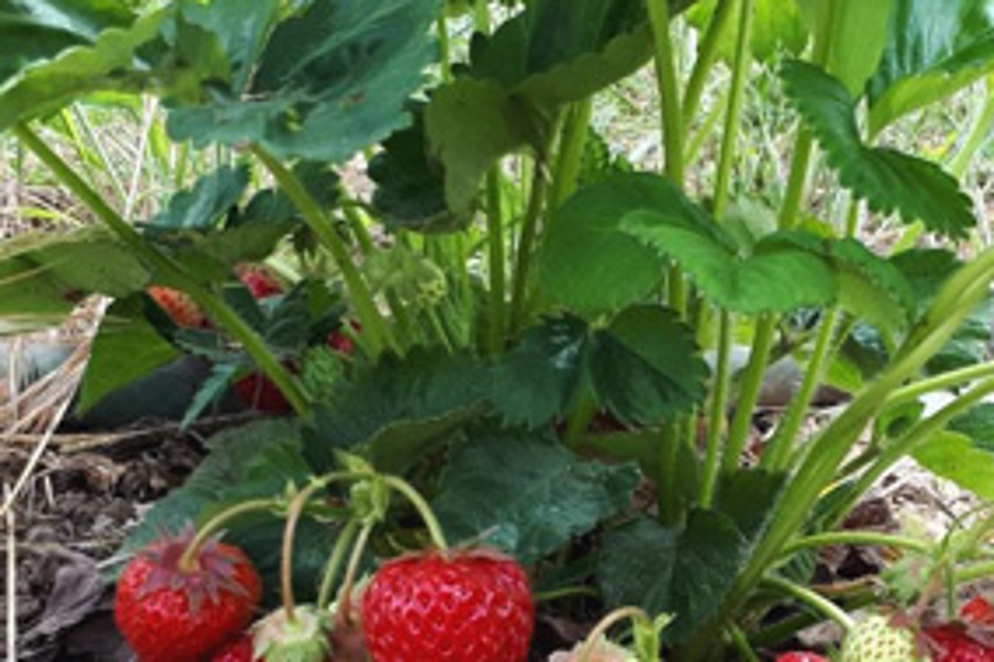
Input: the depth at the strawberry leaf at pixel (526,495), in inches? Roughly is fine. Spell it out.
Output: twenty inches
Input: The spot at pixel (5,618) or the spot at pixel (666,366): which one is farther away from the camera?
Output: the spot at pixel (5,618)
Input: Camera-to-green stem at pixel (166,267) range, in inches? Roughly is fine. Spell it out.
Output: twenty-one inches
